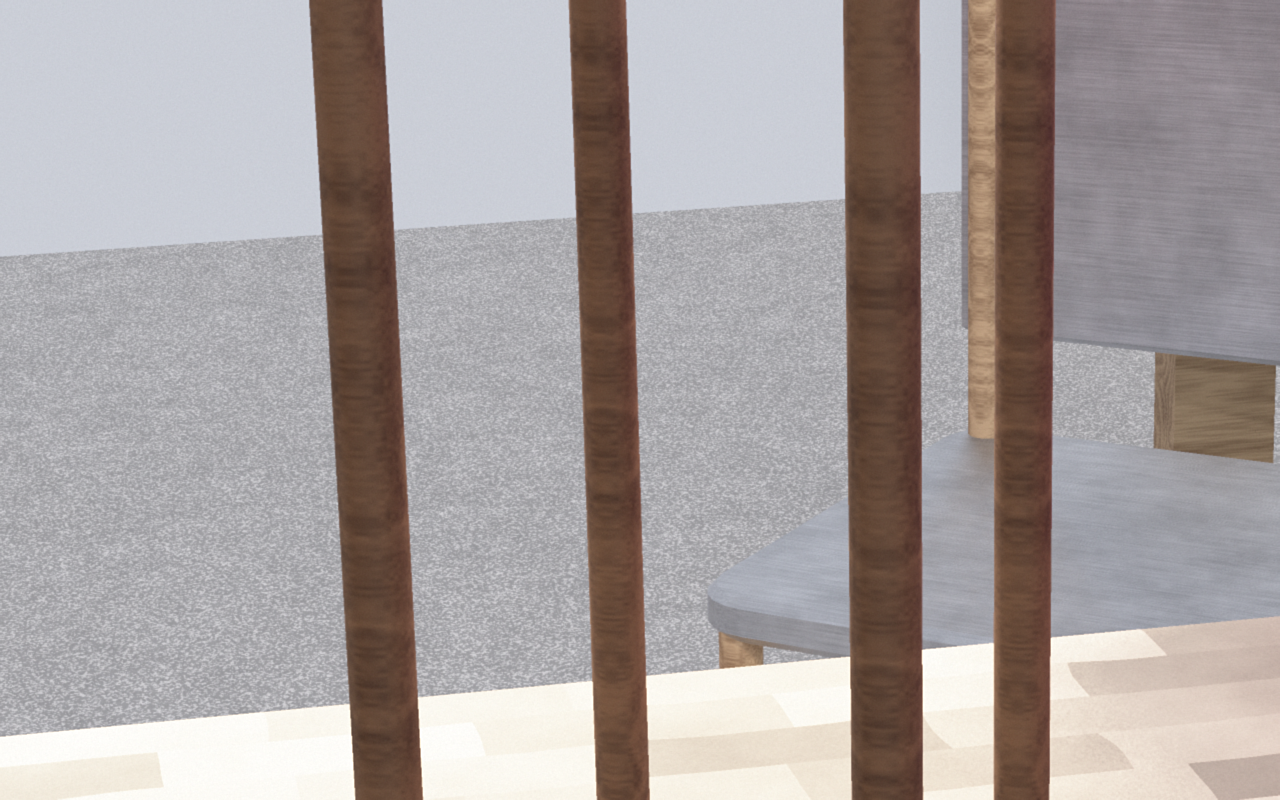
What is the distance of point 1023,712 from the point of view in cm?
50.2

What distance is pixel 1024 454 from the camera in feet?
1.607

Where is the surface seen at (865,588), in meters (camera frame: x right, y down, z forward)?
(0.028, 0.024, 0.387)

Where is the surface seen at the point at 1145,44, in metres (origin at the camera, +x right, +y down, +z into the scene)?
(0.346, -0.243, 2.105)

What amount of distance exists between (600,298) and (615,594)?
5.1 cm

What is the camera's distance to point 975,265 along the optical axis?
7.213 ft

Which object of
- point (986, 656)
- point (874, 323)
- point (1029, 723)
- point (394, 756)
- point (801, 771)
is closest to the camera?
point (874, 323)

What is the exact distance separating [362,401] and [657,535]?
3.114m

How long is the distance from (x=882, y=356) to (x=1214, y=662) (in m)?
0.385

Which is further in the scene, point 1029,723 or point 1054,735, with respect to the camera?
point 1054,735

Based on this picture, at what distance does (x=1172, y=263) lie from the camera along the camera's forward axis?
213.5cm

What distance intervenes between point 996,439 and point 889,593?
11.1cm

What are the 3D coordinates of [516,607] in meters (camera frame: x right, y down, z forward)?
(-0.132, 0.222, 3.286)

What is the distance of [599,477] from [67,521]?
3186 mm

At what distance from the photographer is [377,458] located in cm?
40.1

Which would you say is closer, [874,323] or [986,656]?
[874,323]

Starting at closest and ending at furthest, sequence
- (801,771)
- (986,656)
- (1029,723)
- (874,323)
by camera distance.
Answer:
(874,323)
(1029,723)
(801,771)
(986,656)

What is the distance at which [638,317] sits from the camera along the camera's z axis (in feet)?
14.745

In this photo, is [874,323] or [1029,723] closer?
[874,323]

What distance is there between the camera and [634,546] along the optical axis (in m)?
0.516

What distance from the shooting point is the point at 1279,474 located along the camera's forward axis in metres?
2.125

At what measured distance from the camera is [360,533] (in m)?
0.404

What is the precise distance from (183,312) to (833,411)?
1.130 m
